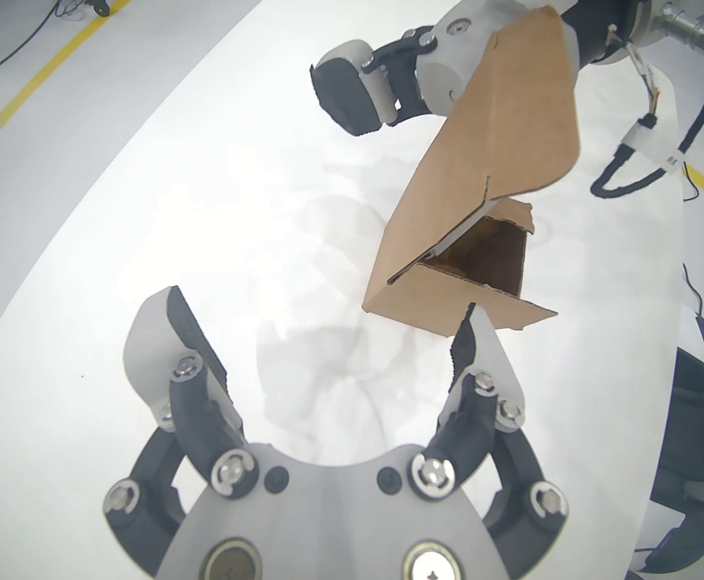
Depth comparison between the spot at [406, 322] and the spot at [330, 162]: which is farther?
The spot at [330, 162]
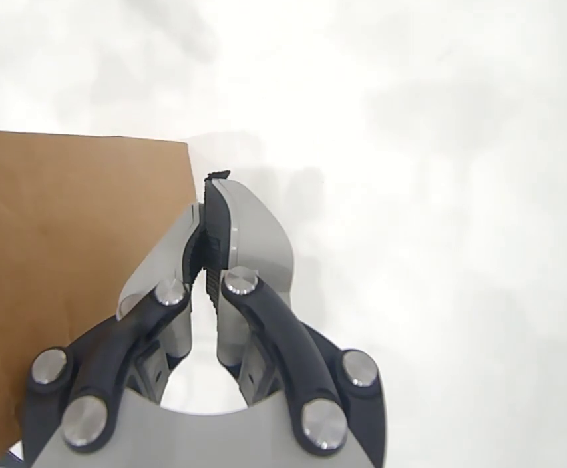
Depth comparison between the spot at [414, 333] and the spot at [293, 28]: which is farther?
The spot at [414, 333]
